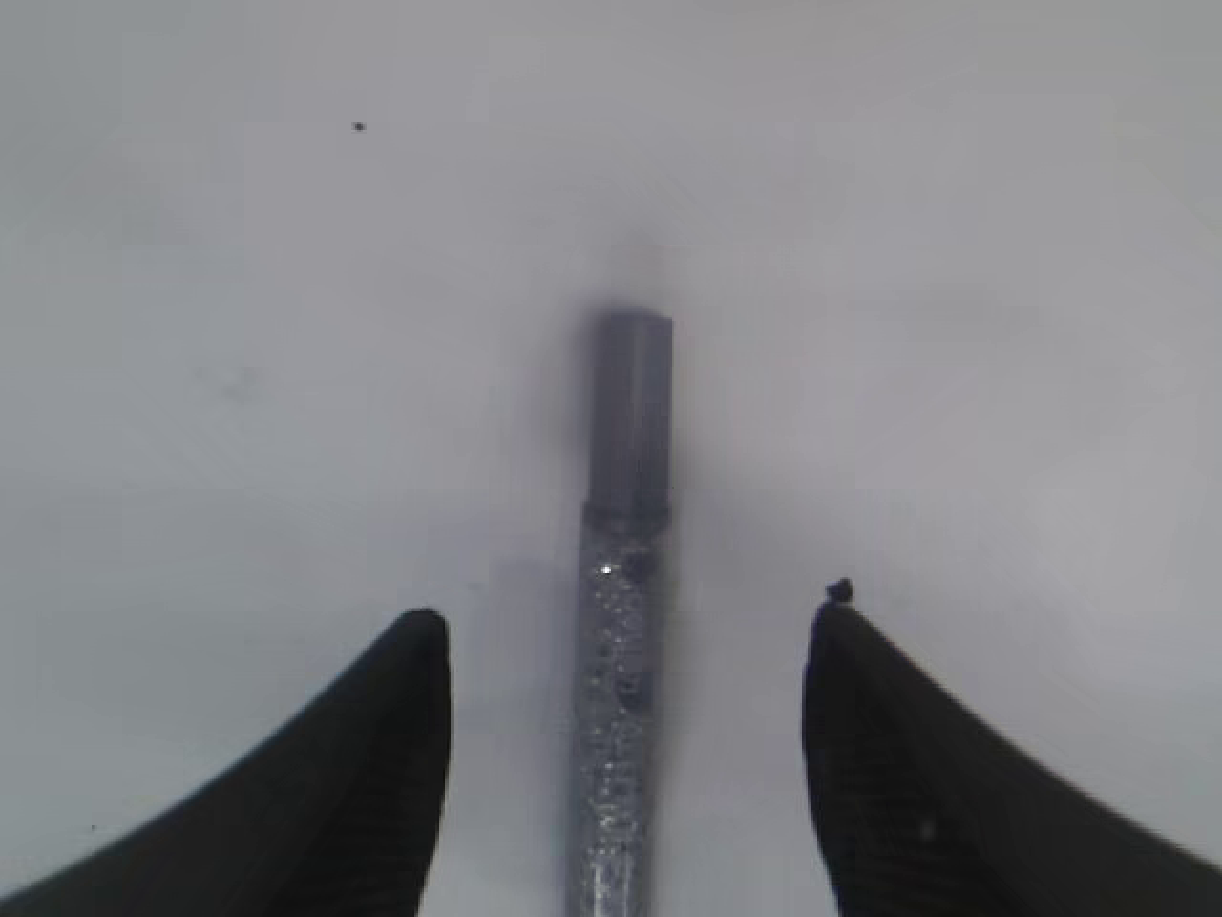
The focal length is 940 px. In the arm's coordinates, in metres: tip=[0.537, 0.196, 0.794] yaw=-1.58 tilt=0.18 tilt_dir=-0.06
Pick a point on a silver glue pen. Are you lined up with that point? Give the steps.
Silver glue pen: at (623, 650)
Spot straight below the gripper: (629, 641)
Offset right in the image ≈ -0.001 m
Offset up in the image ≈ -0.001 m
Image right, in the arm's axes = (cos(yaw), sin(yaw)) = (cos(-1.58), sin(-1.58)) = (-0.009, -1.000)
Image up, in the arm's axes = (-sin(yaw), cos(yaw)) = (1.000, -0.009)
Move = offset right × image right + offset up × image up = -0.001 × (-0.009, -1.000) + (-0.001) × (1.000, -0.009) = (-0.001, 0.001) m
Goal = tip + move = (0.537, 0.196) + (-0.001, 0.001) = (0.536, 0.197) m
Distance to move = √((-0.001)² + 0.001²) = 0.001 m
Lined up (within 0.02 m)? 0.001 < 0.02, so yes
